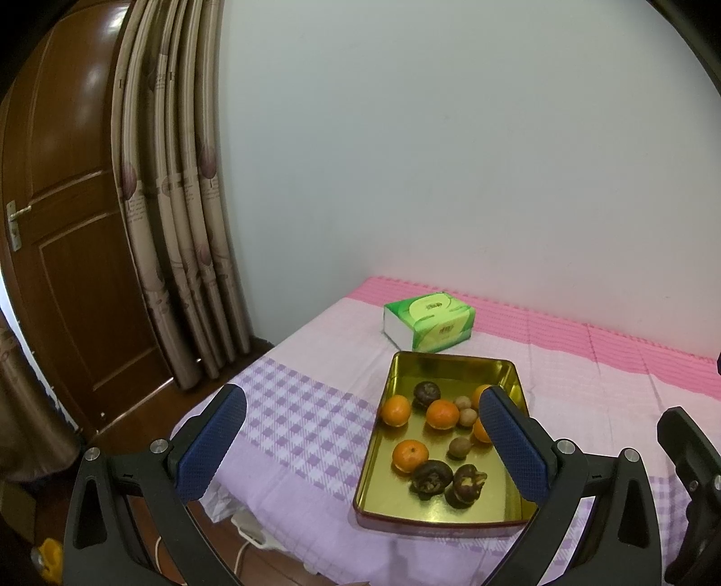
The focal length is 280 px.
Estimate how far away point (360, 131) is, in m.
0.59
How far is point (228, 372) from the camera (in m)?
1.15
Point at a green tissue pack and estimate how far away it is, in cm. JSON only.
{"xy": [431, 322], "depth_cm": 42.5}
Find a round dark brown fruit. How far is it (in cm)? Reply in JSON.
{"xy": [431, 477], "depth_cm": 22.7}
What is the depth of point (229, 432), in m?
0.09
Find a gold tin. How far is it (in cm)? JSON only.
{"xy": [384, 503], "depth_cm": 23.2}
